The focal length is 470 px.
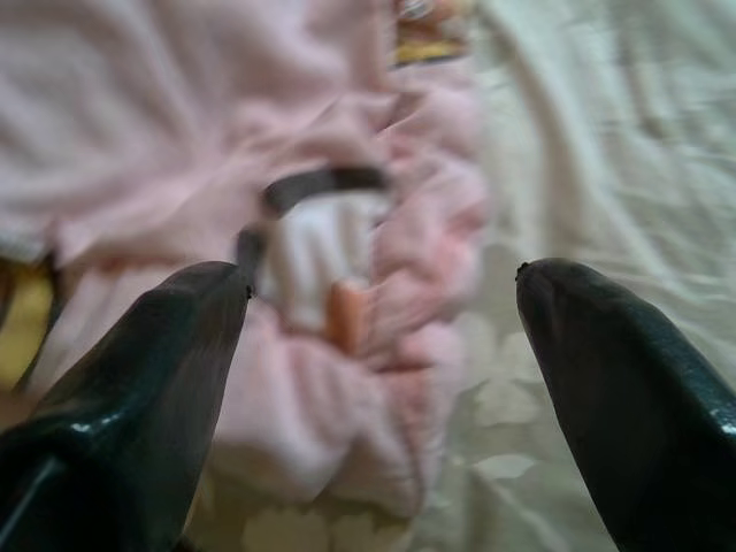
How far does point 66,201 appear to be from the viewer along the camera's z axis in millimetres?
144

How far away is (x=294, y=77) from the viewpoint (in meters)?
0.186

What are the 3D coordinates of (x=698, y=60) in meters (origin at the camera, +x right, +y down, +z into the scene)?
(0.179, -0.112, 0.242)

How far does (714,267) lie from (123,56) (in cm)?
24.0

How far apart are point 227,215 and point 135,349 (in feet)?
0.313

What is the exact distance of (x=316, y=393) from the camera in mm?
139

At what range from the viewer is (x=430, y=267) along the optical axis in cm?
16.4

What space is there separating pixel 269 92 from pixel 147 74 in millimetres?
43

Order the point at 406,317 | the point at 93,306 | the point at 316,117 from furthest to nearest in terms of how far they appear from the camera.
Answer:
the point at 316,117, the point at 406,317, the point at 93,306

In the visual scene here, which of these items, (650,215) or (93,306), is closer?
(93,306)

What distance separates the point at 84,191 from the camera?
0.146m

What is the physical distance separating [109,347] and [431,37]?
21.4cm

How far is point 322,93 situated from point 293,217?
0.065 meters

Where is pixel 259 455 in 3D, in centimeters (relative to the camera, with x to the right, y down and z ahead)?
(-3.0, 5.3, 13.2)

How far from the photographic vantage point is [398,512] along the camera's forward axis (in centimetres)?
16.0

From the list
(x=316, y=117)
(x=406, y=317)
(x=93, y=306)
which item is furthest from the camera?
(x=316, y=117)

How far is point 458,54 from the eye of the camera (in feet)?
0.734

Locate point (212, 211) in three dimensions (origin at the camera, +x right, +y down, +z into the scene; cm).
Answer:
(-4.9, -2.0, 15.1)

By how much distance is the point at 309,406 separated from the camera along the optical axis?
13.7 centimetres

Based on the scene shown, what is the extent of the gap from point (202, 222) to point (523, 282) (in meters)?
0.100

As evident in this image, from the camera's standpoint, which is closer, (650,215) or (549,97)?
(650,215)

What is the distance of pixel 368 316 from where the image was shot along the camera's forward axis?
5.97 inches
